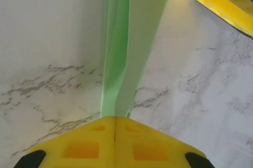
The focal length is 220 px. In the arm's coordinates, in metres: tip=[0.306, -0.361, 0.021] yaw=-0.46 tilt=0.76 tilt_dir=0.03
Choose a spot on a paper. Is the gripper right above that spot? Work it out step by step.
Paper: pixel (127, 11)
Going straight down, the gripper lands at: (103, 121)
Gap right in the picture ≈ 0.011 m
Gap up in the picture ≈ 0.050 m
Picture right, in the arm's axes = (cos(yaw), sin(yaw)) = (cos(-0.46), sin(-0.46)) = (0.896, -0.444)
Picture up, in the arm's axes = (-sin(yaw), cos(yaw)) = (0.444, 0.896)
Move = gap right × picture right + gap up × picture up = 0.011 × (0.896, -0.444) + 0.050 × (0.444, 0.896) = (0.032, 0.040) m
Target = tip + move = (0.306, -0.361) + (0.032, 0.040) = (0.338, -0.321) m
Distance to move = √(0.032² + 0.040²) = 0.051 m
Lined up (within 0.02 m)? 0.051 ≥ 0.02, so no
